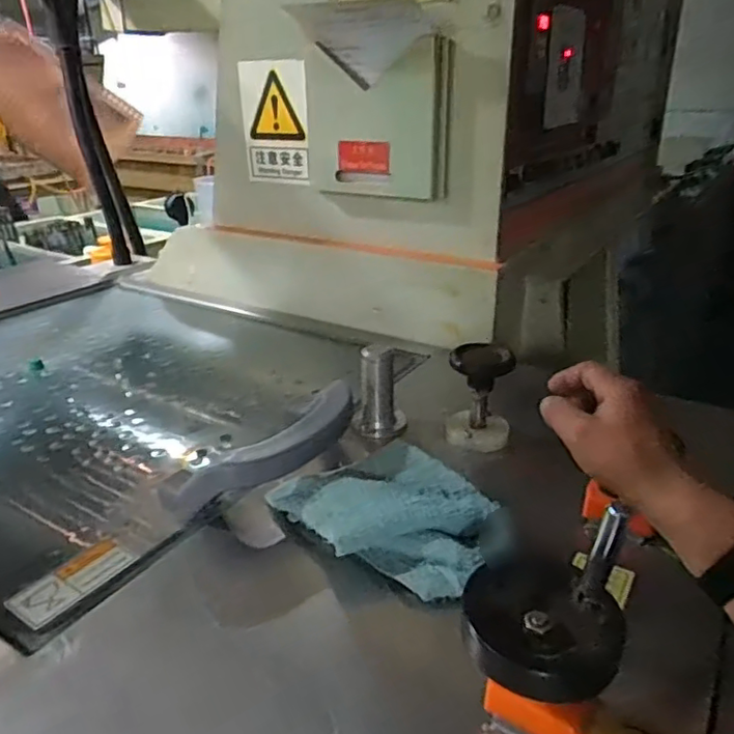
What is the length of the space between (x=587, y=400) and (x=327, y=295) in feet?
2.332

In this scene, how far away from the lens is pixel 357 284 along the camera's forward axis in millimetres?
1106

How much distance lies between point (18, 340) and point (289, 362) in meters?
0.487

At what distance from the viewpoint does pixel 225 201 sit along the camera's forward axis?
121.2 centimetres

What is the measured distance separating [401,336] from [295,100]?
0.435 m

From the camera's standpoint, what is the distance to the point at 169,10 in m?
1.446

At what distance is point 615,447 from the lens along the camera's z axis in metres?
0.461

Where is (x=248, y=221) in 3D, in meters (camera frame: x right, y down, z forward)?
(-0.230, -0.283, 1.197)

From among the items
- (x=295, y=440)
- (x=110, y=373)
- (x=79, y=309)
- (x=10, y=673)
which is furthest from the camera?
(x=79, y=309)

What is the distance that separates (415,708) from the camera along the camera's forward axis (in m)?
0.420

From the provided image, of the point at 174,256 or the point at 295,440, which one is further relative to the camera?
the point at 174,256

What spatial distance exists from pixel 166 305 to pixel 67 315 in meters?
0.184

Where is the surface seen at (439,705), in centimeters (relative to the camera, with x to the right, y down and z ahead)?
(4.9, 23.1, 42.1)

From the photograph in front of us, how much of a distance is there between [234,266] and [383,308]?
1.136ft

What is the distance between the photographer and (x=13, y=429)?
2.601 ft

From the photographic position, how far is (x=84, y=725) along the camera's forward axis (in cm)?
41.1

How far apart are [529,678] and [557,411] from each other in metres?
0.213

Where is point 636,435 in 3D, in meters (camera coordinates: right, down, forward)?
(0.198, 0.051, 0.454)

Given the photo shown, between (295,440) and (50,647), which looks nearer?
(50,647)

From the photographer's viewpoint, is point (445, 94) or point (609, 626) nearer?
point (609, 626)

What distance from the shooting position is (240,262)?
1.231 meters

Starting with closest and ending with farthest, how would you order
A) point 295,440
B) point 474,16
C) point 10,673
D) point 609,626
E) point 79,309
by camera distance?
point 609,626 → point 10,673 → point 295,440 → point 474,16 → point 79,309

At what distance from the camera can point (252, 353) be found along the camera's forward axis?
1044mm
